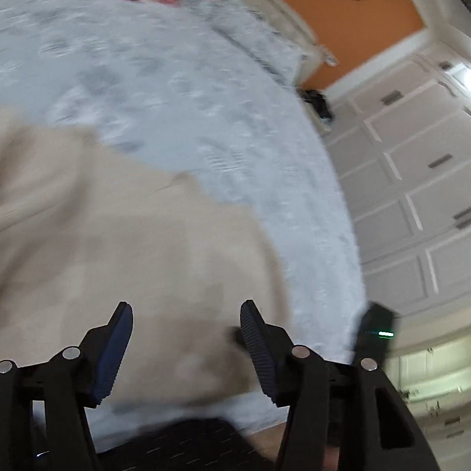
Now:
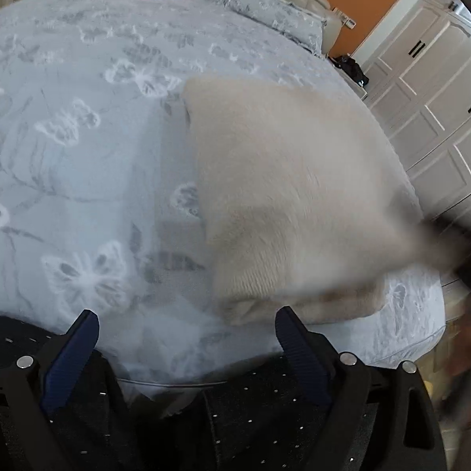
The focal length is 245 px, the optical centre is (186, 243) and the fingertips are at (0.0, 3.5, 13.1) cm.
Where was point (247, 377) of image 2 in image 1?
[152, 440]
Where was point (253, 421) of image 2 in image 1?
out of view
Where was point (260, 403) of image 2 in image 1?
[167, 456]
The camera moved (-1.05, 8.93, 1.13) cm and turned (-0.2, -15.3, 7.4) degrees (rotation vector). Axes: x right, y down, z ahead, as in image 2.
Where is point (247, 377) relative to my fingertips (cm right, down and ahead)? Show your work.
Match in image 1: (152, 440)
Lens distortion: too large to triangulate
Depth ≈ 17.0 cm
Right of the camera ≈ 4.9 cm
Down from the camera ≈ 10.7 cm
From the fingertips = (right, down, depth) - fingertips = (4.9, 10.7, 17.0) - (0.0, 3.5, 13.1) = (4.9, 7.2, 3.9) cm
Between the fingers? no
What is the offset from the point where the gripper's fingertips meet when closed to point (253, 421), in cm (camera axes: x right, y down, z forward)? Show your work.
Match in image 1: out of view, so can't triangulate
Depth ≈ 13.4 cm
Right of the camera ≈ 4.7 cm
Down from the camera ≈ 12.6 cm
From the fingertips = (right, down, depth) - fingertips = (4.7, 12.6, 13.4) - (0.0, 3.5, 13.1) = (4.7, 9.1, 0.3) cm
Between the fingers? no
